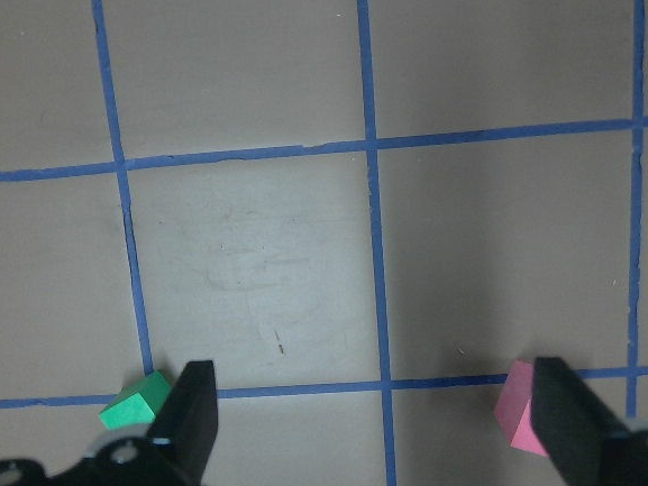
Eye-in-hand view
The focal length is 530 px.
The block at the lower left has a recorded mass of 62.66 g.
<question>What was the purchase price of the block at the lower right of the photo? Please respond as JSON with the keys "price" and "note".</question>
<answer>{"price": null, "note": "The price cannot be determined from the photo."}</answer>
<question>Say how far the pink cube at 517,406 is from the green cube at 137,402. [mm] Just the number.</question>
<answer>357</answer>
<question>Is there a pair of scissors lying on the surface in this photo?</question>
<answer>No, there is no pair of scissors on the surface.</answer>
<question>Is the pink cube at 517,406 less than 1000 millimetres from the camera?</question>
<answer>yes</answer>
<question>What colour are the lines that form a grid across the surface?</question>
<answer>The lines are blue.</answer>
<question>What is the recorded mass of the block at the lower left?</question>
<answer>The recorded mass of the block at the lower left is 62.66 g.</answer>
